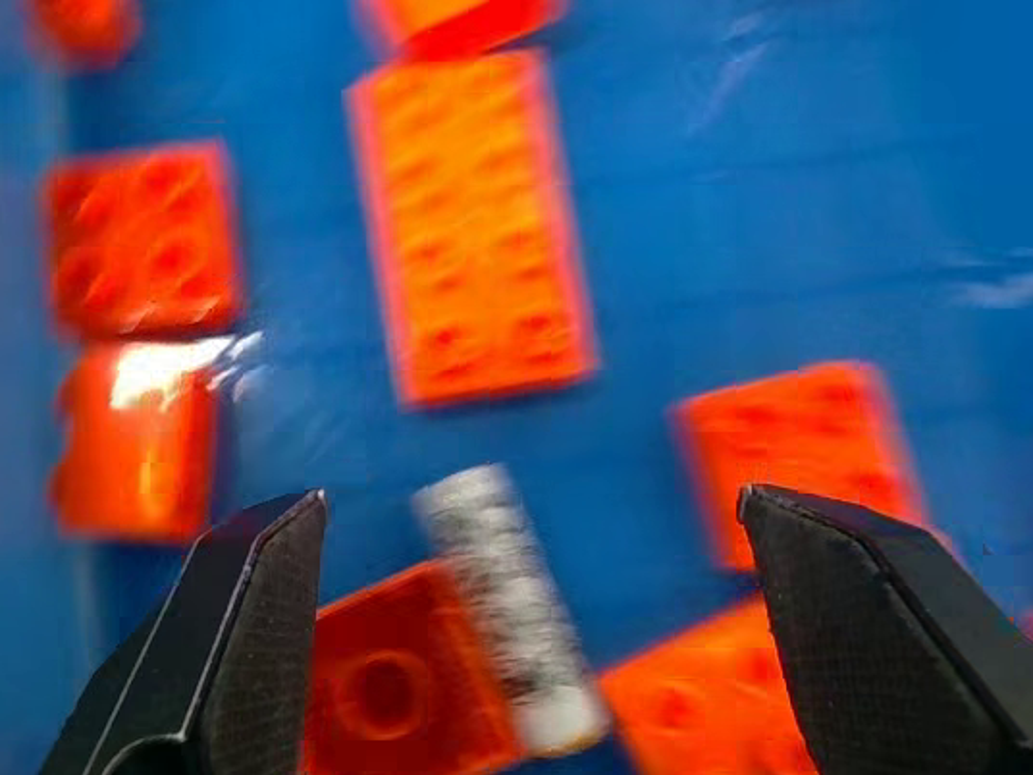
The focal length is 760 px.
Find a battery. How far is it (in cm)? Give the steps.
Pixel: (507, 608)
Endpoints: (453, 473), (574, 751)
Size in the image = sqrt((574 - 453)^2 + (751 - 473)^2) = 303 px
Physical size ≈ 4.6 cm
Depth = focal length * physical size / size in the image = 760 * 4.6 / 303 = 11.5 cm
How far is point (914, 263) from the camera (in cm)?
14.6
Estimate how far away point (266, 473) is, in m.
0.130
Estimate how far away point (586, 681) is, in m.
0.118
